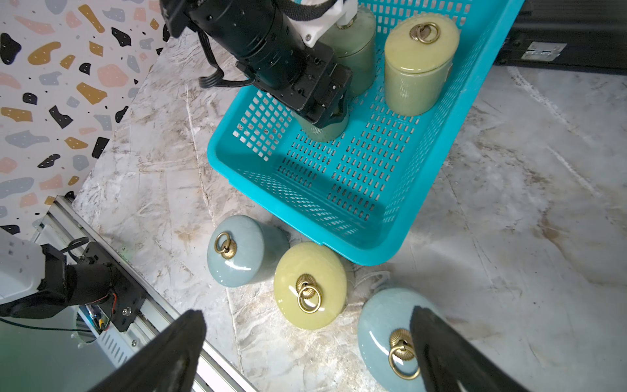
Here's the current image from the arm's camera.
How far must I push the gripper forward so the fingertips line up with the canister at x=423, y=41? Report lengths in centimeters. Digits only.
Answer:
22.6
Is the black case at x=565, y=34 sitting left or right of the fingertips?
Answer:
right
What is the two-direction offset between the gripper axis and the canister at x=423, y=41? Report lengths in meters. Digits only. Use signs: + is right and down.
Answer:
[0.124, -0.121]
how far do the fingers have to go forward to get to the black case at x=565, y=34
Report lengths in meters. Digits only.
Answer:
0.238
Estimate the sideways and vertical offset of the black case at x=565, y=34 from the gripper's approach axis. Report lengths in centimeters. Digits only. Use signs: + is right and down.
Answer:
[28.8, -12.8]
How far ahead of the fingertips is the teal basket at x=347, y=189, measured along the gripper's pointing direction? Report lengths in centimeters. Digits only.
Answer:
23.3
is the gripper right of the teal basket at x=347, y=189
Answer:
No.
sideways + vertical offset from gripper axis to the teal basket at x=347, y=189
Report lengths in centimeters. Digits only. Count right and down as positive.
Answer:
[5.5, 5.2]
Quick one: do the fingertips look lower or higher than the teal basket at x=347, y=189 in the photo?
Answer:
Lower.
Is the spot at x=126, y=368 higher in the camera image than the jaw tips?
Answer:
No.
